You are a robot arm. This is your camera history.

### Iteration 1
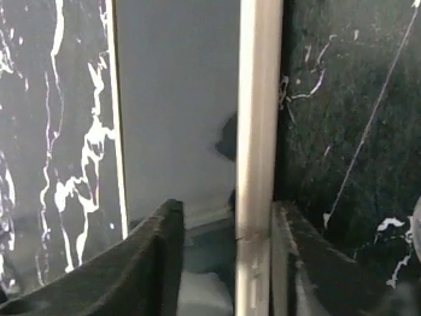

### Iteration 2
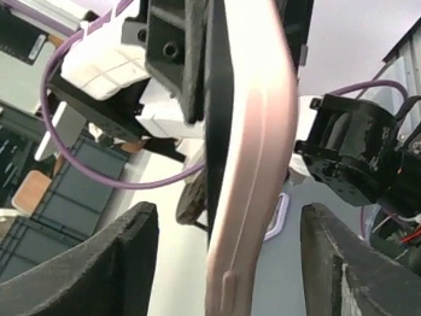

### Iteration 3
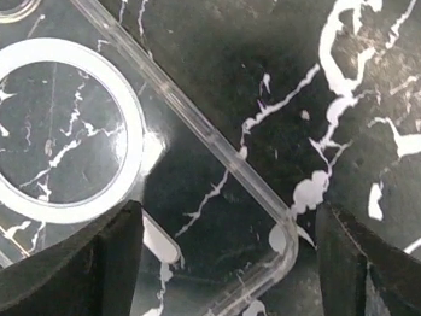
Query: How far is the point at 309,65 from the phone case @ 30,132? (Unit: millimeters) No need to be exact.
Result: About 85 mm
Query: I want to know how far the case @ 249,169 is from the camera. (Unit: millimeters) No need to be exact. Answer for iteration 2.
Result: About 106 mm
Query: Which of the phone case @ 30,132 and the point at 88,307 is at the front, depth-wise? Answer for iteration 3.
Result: The point at 88,307
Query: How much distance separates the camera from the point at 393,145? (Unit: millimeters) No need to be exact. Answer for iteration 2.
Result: About 463 mm
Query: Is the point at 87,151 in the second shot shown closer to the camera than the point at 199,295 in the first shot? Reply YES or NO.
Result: NO
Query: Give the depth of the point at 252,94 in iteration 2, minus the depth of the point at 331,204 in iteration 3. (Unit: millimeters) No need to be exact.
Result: -49 mm
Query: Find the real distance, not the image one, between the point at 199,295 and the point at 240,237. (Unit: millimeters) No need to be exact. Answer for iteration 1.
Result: About 32 mm
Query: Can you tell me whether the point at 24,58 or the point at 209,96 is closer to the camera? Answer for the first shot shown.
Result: The point at 209,96
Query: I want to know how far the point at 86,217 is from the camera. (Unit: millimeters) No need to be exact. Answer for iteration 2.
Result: About 2584 mm
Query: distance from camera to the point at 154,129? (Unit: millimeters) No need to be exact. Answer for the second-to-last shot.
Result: About 573 mm
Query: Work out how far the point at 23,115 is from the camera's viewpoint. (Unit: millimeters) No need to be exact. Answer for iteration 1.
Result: About 308 mm
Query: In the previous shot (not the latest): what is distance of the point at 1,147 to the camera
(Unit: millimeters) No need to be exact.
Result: About 3132 mm
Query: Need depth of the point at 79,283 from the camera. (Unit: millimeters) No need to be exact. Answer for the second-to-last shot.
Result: About 88 mm
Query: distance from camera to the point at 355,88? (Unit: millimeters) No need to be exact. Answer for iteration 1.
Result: About 121 mm
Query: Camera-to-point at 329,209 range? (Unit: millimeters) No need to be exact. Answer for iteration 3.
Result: About 135 mm
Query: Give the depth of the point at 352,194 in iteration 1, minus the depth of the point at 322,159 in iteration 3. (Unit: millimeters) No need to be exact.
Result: -22 mm
